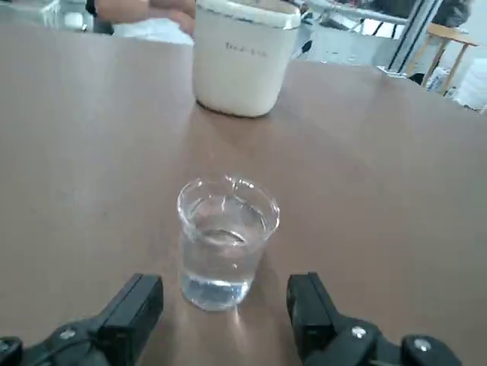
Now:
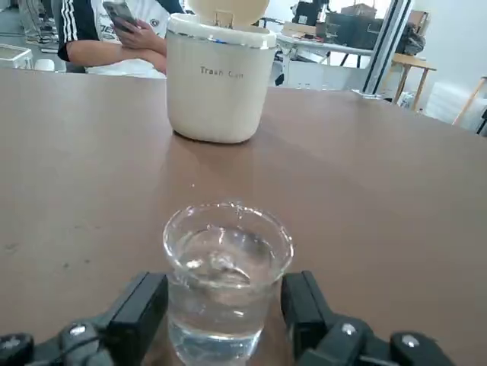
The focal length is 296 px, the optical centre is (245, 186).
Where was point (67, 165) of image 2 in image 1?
[102, 127]
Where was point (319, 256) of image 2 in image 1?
[316, 227]
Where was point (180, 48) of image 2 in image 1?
[207, 23]
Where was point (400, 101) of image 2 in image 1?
[433, 76]
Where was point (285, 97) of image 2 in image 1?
[307, 71]
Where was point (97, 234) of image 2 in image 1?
[128, 191]
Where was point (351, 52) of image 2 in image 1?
[385, 20]
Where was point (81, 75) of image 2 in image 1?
[110, 37]
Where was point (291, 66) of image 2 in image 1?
[320, 33]
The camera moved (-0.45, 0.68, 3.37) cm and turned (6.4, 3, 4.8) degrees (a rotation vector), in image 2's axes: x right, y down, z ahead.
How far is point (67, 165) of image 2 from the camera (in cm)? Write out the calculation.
Same point in image 1: (102, 127)
Lens distortion: small
Corrected for the turn = (102, 127) rotated by (-6.4, -3, -4.8) degrees = (81, 173)
Disparity in x = 81 - 67 = 14 px
Pixels from centre = 81 - 245 = -164 px
Depth = (focal length * move right - pixels from centre * move ahead) / disparity = (296 * (-0.45) - (-164) * 3.37) / 14 = (-133.2 - (-552.68)) / 14 = 419.48 / 14 = 30.0 cm
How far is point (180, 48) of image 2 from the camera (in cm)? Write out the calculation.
Same point in image 1: (207, 23)
Lens distortion: small
Corrected for the turn = (207, 23) rotated by (-6.4, -3, -4.8) degrees = (182, 67)
Disparity in y = 67 - 48 = 19 px
Pixels from centre = 67 - 186 = -119 px
Depth = (focal length * move down - pixels from centre * move ahead) / disparity = (296 * 0.68 - (-119) * 3.37) / 19 = (201.28 - (-401.03)) / 19 = 602.31 / 19 = 31.7 cm
